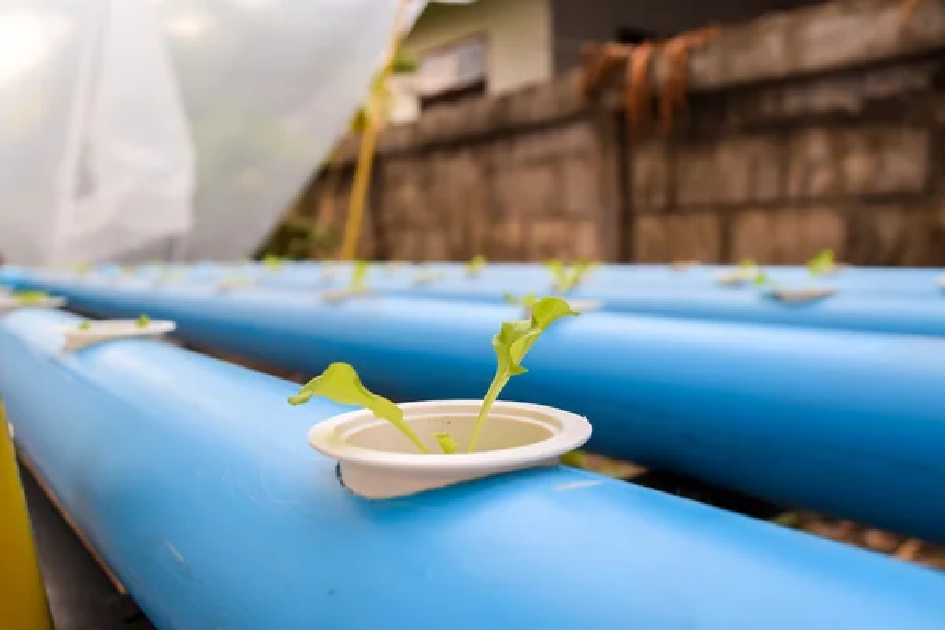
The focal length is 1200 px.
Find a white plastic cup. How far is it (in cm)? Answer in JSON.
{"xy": [416, 470], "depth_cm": 22.7}
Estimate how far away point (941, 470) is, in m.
0.320
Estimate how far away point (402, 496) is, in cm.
23.5
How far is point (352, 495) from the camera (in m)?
0.240
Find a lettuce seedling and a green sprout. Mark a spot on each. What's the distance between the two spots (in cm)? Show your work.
Lettuce seedling: pixel (517, 350), depth ≈ 24.9 cm
Green sprout: pixel (389, 411), depth ≈ 24.3 cm
Difference in the image plane ≈ 2.9 cm
Depth difference = 24.9 - 24.3 = 0.6 cm
Straight-line distance = sqrt(difference in the image plane^2 + depth difference^2) = sqrt(2.9^2 + 0.6^2) = 3.0 cm
